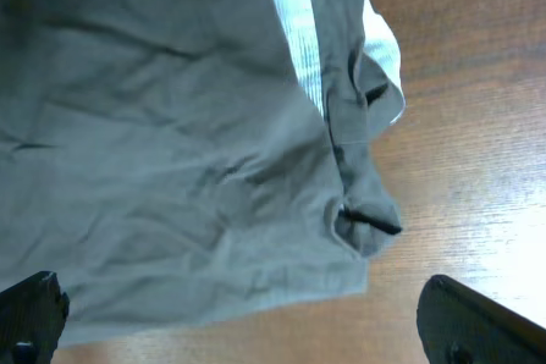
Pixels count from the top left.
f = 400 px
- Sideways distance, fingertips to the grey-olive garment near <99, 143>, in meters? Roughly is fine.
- left by 0.08 m
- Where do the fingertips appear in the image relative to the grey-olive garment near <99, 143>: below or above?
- below
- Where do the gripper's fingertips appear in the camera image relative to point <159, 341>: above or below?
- above
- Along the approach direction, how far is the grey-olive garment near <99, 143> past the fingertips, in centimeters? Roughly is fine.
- 12 cm
